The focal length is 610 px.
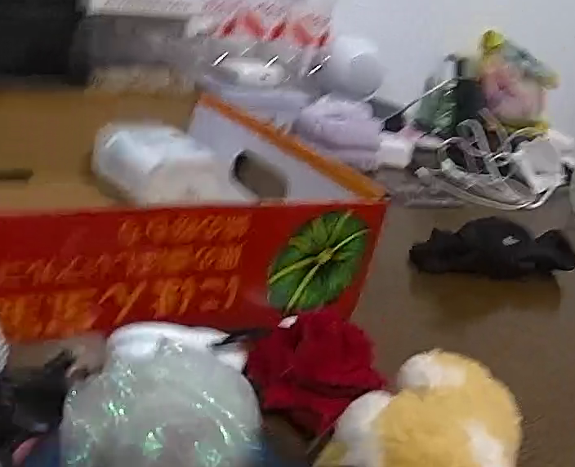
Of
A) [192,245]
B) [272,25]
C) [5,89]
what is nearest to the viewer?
[192,245]

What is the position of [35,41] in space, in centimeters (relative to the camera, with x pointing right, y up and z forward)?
(-20.5, 16.9, 46.6)

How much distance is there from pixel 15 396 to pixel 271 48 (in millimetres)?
540

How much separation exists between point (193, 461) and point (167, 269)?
133 mm

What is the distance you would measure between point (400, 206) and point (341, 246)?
264mm

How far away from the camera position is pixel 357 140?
0.611 m

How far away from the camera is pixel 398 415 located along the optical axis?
0.168 meters

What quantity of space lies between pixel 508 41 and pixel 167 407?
90.1cm

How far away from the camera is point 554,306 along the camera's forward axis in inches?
16.85

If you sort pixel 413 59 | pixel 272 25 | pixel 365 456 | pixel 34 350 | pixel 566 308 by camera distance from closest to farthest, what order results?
pixel 365 456, pixel 34 350, pixel 566 308, pixel 272 25, pixel 413 59

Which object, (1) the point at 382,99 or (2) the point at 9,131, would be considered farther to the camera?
(1) the point at 382,99

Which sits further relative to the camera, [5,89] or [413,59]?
[413,59]

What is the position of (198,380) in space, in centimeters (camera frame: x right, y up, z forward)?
(-2.1, -3.5, 13.9)

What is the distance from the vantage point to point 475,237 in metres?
0.414

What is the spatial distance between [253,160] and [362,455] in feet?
0.896

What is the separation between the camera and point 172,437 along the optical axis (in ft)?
0.411

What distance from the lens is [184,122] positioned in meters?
0.469

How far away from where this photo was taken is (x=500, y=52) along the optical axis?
0.867 metres

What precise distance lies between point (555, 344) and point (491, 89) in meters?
0.592

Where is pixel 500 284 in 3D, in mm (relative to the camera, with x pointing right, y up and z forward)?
(162, -34, 438)

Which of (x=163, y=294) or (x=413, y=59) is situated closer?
(x=163, y=294)

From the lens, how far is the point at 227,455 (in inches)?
5.00

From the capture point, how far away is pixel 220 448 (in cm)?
12.7
